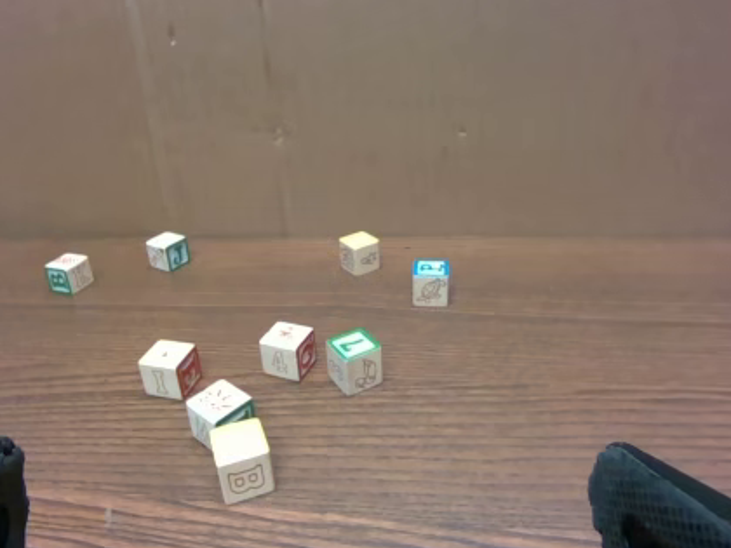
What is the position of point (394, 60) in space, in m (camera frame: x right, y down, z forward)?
(0.027, -0.209, 0.550)

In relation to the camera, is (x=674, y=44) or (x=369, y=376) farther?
(x=674, y=44)

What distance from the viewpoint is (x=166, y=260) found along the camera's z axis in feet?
1.88

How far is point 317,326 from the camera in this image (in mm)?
474

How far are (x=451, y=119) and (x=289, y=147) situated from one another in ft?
0.56

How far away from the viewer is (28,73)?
23.55 inches

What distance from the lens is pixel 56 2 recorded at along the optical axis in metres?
0.56

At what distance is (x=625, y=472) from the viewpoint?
0.09m

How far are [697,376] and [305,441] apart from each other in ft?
0.88

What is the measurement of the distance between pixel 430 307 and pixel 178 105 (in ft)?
1.14

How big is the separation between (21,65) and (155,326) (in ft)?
1.18

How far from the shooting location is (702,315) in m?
0.47

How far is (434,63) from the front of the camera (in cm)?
54.9

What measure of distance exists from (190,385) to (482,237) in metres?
0.36

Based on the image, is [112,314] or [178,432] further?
[112,314]

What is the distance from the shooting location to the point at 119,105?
60.1cm

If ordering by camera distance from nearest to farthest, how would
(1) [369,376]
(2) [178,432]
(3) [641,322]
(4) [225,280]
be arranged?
(2) [178,432]
(1) [369,376]
(3) [641,322]
(4) [225,280]

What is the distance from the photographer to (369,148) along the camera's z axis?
59.3 cm

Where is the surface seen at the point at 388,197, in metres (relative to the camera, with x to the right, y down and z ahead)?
(0.024, -0.083, 0.616)

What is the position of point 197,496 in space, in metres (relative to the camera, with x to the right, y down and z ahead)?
(-0.096, 0.127, 0.318)

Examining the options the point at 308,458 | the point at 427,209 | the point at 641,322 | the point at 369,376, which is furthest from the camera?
the point at 427,209

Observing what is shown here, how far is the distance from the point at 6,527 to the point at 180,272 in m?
0.51

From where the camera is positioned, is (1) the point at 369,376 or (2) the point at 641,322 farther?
(2) the point at 641,322
